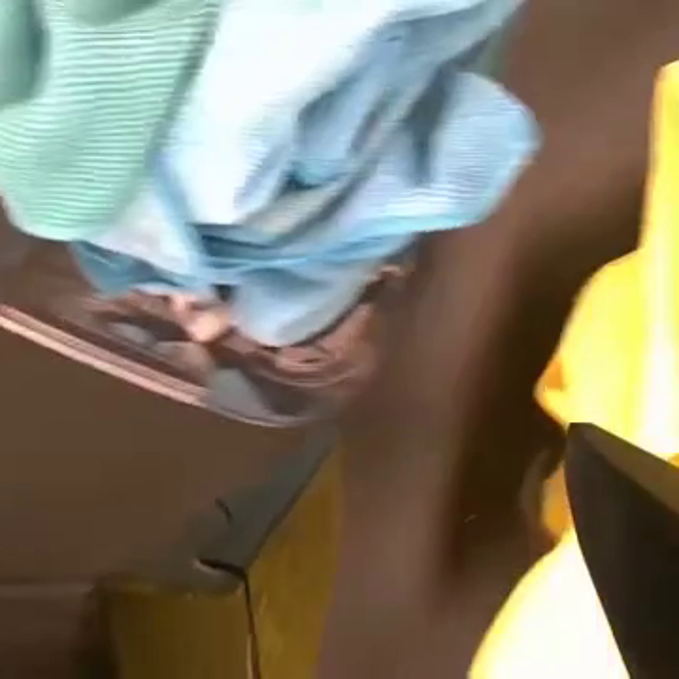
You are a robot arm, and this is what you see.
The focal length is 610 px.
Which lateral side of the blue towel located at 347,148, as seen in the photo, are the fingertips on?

Right

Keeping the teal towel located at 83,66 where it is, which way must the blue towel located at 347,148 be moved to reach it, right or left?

Left

